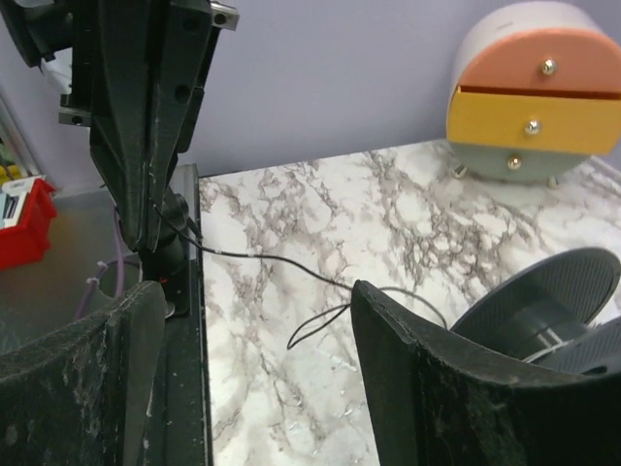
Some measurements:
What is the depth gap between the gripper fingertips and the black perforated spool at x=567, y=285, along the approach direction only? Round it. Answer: Approx. 0.12 m.
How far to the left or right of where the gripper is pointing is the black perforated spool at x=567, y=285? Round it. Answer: Right by 0.26 m.
